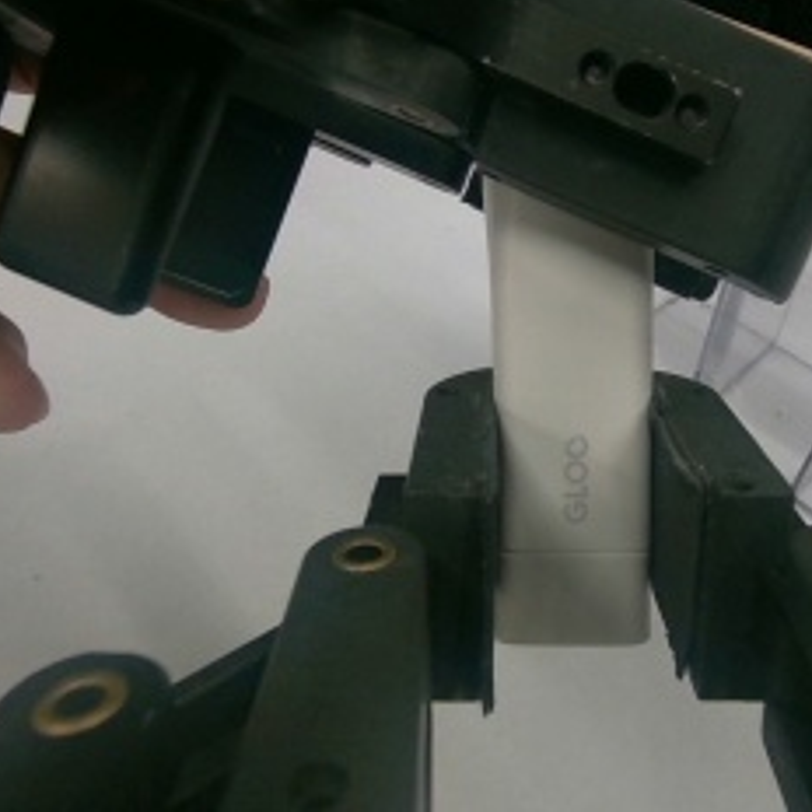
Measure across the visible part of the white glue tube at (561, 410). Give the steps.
Real span ≈ 1.8 cm
Edges: (498, 413), (645, 408)
Span in pixels = √((645 - 498)² + (413 - 408)²) = 147 px
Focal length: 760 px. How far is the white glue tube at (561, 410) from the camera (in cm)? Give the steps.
Depth = focal length · real span / span in pixels = 760 · 1.8 / 147 = 9.3 cm
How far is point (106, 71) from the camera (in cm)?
9.4
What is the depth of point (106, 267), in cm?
9.8
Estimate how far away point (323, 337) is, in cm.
27.8
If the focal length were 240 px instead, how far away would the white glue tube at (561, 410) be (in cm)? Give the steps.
Depth = focal length · real span / span in pixels = 240 · 1.8 / 147 = 2.9 cm
